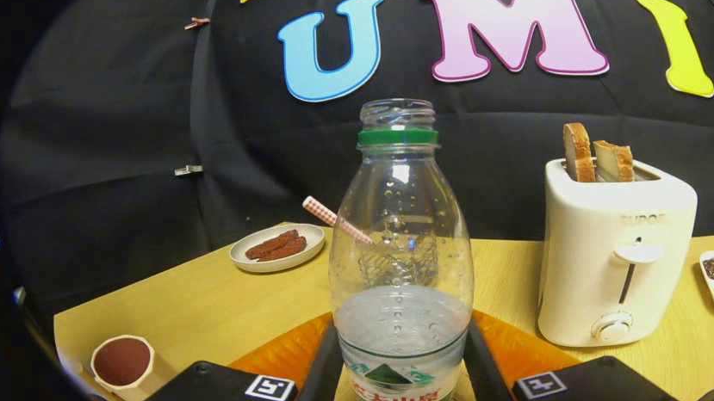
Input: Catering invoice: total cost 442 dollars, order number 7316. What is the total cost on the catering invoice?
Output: The total cost is 442 dollars.
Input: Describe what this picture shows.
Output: A gripper is at an open clear plastic bottle partly filled with liquid, with a white toaster, a plate of brown food and a cup nearby in front of a black backdrop with colorful letters.
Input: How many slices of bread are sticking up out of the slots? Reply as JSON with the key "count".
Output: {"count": 2}
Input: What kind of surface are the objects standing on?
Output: A light wooden table
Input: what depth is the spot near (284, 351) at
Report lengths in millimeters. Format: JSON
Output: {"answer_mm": 102}
